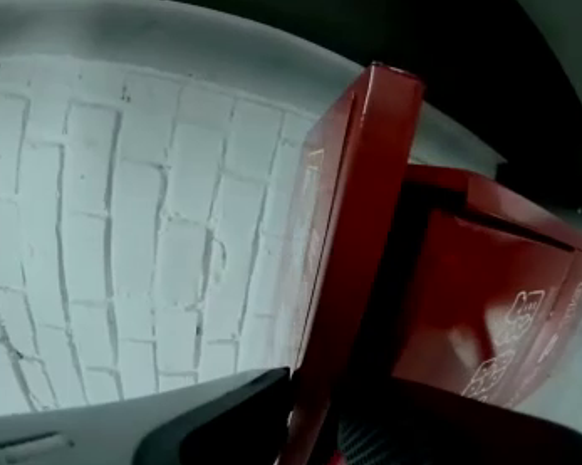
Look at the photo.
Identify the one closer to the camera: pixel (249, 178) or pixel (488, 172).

pixel (249, 178)

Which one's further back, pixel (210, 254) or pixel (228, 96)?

pixel (210, 254)

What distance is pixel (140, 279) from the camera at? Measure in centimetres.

30.7cm

